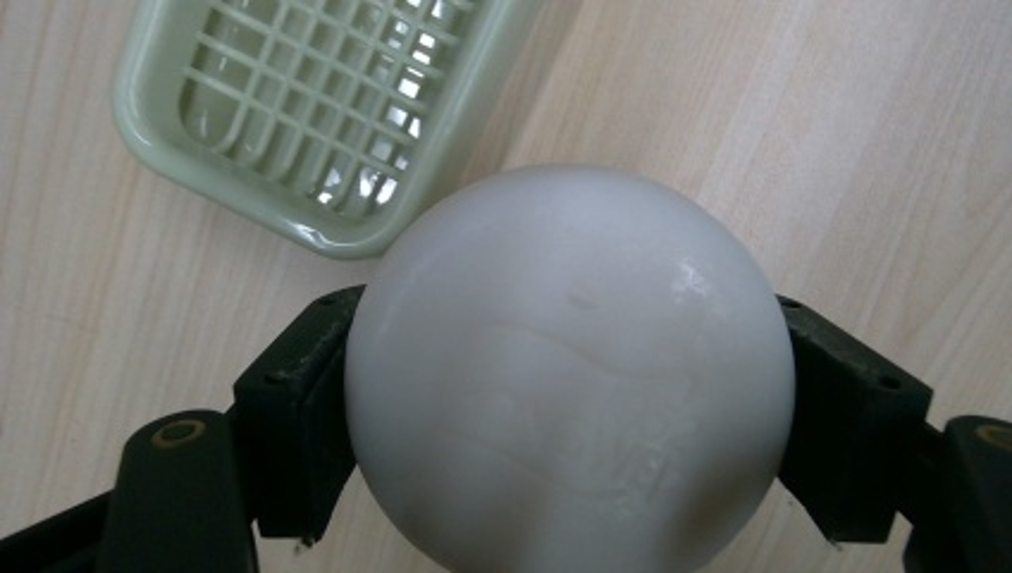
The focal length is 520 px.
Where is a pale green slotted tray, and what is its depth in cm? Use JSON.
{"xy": [304, 106], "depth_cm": 14.7}
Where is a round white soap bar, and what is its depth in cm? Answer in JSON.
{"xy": [571, 380], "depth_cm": 6.8}
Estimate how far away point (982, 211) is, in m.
0.154
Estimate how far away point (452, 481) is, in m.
0.072
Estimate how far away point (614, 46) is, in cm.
15.3
